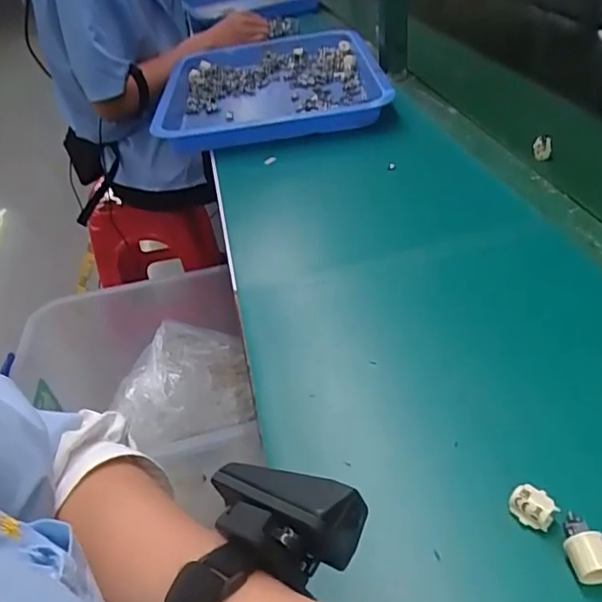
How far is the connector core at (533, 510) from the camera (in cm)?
31.7
